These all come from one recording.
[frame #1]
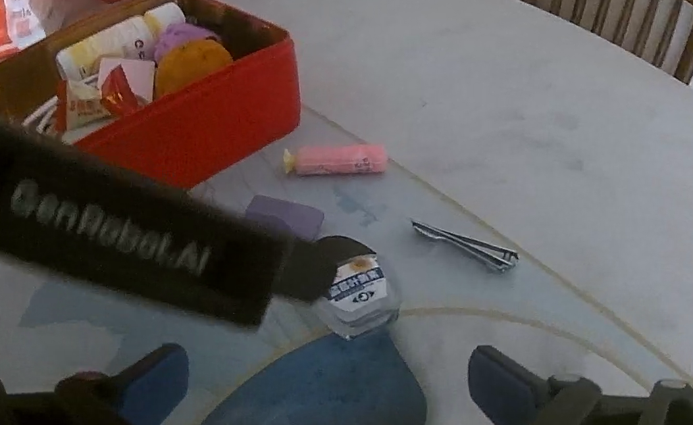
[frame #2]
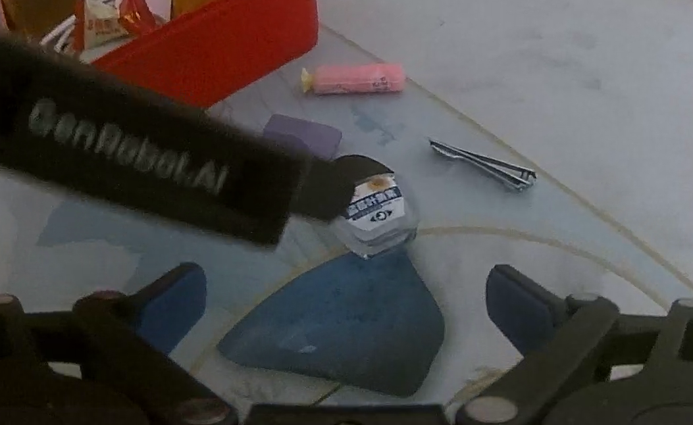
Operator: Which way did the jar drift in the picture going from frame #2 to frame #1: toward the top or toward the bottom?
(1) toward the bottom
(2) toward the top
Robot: (1) toward the bottom
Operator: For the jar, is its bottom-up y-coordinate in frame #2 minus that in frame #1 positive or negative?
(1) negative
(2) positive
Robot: (2) positive
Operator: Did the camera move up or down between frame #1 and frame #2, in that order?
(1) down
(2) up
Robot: (1) down
